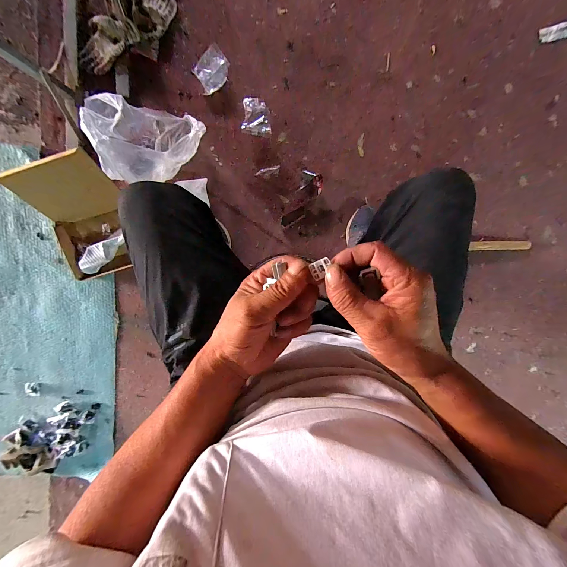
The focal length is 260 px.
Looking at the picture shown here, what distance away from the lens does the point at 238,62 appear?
2.651 feet

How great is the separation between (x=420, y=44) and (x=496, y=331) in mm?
1006

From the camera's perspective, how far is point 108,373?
968 mm

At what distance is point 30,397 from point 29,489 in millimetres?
458

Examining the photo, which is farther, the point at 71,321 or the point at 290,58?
the point at 71,321

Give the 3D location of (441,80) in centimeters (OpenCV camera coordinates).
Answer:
(50.4, -64.8, 83.0)

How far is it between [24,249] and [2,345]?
0.369 meters

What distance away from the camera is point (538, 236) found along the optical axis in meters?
0.912

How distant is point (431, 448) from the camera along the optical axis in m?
0.235

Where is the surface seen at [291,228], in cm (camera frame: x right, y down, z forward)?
(2.9, -19.0, 89.6)

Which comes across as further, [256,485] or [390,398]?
[390,398]

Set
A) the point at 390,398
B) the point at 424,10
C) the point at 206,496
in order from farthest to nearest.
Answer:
the point at 424,10
the point at 390,398
the point at 206,496

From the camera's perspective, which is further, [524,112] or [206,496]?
[524,112]

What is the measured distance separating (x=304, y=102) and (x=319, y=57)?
0.130m

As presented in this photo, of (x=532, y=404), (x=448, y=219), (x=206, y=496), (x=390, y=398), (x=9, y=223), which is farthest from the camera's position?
(x=532, y=404)

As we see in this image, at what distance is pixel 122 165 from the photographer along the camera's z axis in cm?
69.1

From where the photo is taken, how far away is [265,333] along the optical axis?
25.8 centimetres

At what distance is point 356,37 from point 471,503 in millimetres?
1105

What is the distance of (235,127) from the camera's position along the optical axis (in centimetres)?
82.0

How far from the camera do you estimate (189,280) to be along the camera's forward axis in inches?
15.02

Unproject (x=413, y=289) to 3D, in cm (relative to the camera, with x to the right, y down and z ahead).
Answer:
(10.7, 0.5, 21.4)

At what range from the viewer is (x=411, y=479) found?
188 mm

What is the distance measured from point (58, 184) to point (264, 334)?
92.9 centimetres
